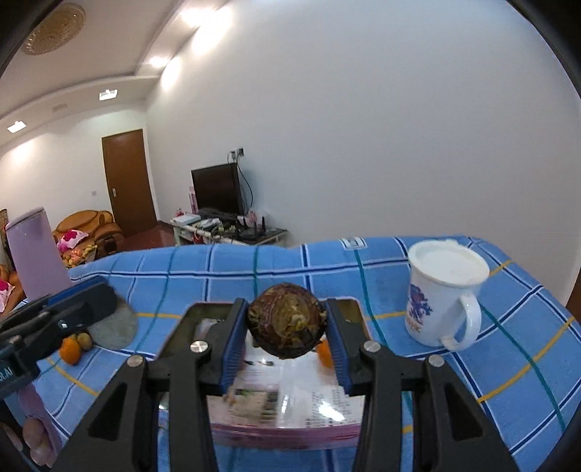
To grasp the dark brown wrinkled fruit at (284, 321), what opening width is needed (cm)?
It's about 3.8 cm across.
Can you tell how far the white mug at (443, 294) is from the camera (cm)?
Estimated at 16.6 cm.
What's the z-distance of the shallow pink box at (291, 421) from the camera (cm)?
Estimated at 14.7 cm.
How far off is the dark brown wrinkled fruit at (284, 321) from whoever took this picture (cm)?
Estimated at 10.0 cm.
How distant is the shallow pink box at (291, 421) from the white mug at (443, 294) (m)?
approx 0.178 m
